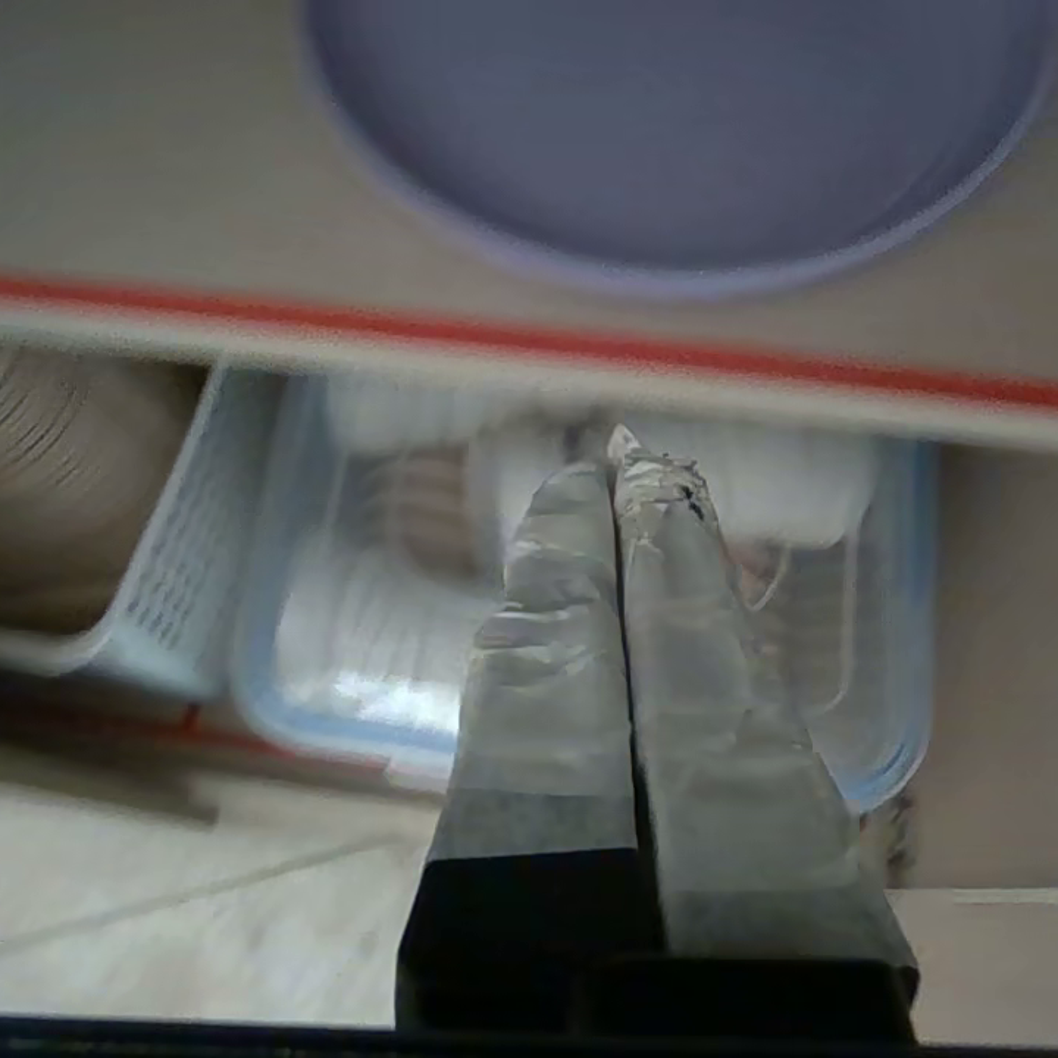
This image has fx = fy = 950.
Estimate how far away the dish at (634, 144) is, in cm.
24.0
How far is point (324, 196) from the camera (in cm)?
26.5
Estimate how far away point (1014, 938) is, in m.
0.343
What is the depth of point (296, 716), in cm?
40.8
